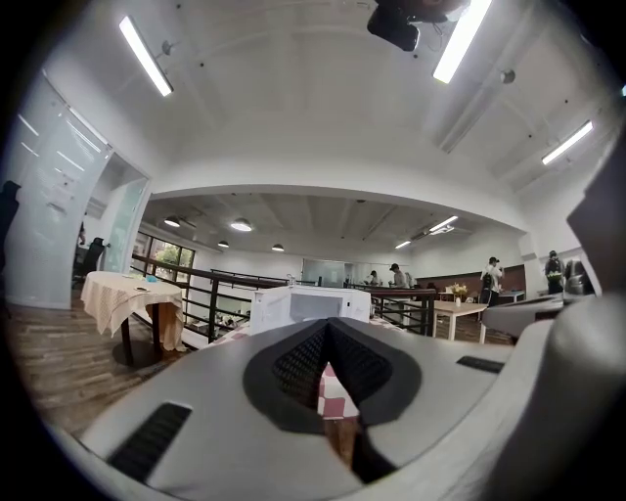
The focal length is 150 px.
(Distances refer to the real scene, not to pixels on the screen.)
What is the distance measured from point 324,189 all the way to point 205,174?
72.36 inches

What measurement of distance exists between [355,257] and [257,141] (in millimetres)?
4389

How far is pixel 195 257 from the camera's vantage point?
464.0 cm

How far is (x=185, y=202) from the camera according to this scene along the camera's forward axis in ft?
10.904

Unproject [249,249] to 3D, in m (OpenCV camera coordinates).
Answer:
(-2.428, -0.044, 4.888)

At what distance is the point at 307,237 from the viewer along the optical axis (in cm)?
510.6

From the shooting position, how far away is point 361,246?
5.171 metres

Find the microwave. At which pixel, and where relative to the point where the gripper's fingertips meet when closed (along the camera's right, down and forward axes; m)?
(311, 304), offset (-0.063, 0.328, 0.885)

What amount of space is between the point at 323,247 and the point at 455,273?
4479 mm

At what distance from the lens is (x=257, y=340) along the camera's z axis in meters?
0.074

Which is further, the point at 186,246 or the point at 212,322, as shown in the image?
the point at 186,246

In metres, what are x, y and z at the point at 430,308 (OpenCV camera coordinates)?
(1.352, 0.711, 1.480)

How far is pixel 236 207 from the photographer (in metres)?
3.780

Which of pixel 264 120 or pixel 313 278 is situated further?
pixel 313 278

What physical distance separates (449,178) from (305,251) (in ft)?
14.164

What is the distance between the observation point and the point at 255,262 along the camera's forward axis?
4798 millimetres

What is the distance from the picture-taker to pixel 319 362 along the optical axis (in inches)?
3.58

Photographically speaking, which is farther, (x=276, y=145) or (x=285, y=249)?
(x=285, y=249)
